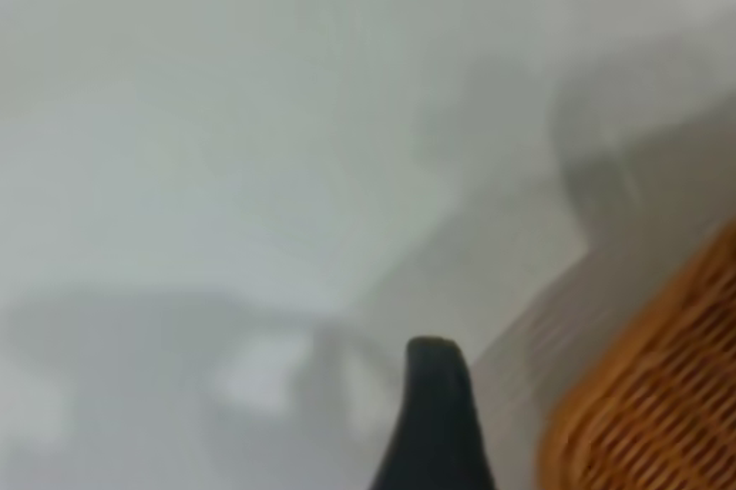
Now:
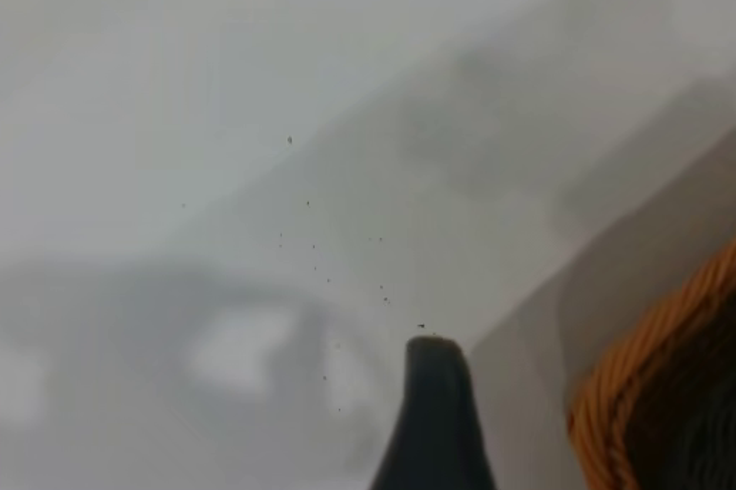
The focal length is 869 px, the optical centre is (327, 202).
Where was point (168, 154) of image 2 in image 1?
[143, 206]
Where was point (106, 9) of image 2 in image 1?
[77, 63]
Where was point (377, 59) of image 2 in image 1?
[351, 101]
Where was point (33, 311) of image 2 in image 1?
[10, 370]
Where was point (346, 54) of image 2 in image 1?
[320, 98]
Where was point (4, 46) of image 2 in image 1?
out of view
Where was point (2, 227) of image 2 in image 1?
out of view
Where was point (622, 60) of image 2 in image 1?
[599, 92]
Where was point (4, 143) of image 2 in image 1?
out of view
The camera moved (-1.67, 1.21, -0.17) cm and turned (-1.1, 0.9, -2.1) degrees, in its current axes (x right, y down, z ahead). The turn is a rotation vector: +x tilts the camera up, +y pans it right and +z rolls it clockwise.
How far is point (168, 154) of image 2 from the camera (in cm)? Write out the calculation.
Match in image 1: (143, 206)
Lens distortion: small
With the camera's turn undone = (143, 206) rotated by (1.1, -0.9, 2.1) degrees = (129, 182)
Parallax in x = 129 - 168 = -39 px
Pixels from centre = 129 - 327 = -198 px
Depth = (focal length * move right - pixels from centre * move ahead) / parallax = (869 * (-1.67) - (-198) * (-0.17)) / (-39) = (-1451.23 - 33.66) / (-39) = -1484.89 / (-39) = 38.1 cm
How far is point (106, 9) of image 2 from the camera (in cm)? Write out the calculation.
Match in image 1: (77, 63)
Lens distortion: small
With the camera's turn undone = (77, 63) rotated by (1.1, -0.9, 2.1) degrees = (67, 36)
Parallax in x = 67 - 106 = -39 px
Pixels from centre = 67 - 327 = -260 px
Depth = (focal length * move right - pixels from centre * move ahead) / parallax = (869 * (-1.67) - (-260) * (-0.17)) / (-39) = (-1451.23 - 44.2) / (-39) = -1495.43 / (-39) = 38.3 cm
